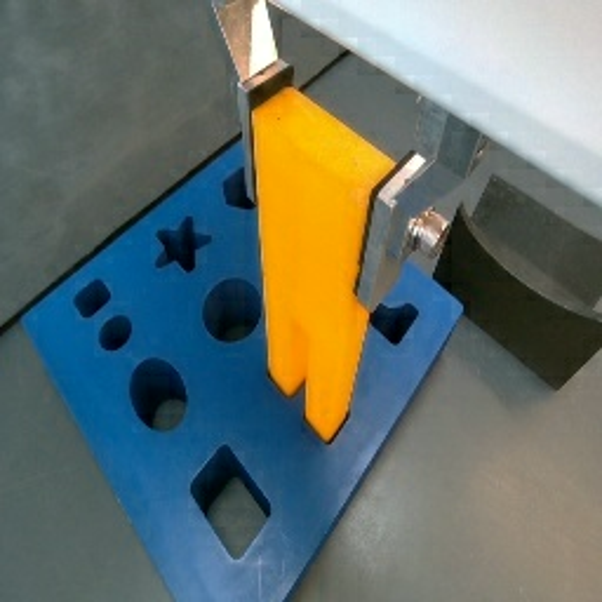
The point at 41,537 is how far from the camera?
24.4 centimeters
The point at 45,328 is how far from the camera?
25.8 centimeters
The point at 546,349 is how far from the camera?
28.1 centimeters
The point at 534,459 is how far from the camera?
26.7 centimeters
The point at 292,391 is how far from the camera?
23.2 centimeters
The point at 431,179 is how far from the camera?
10.2 centimeters
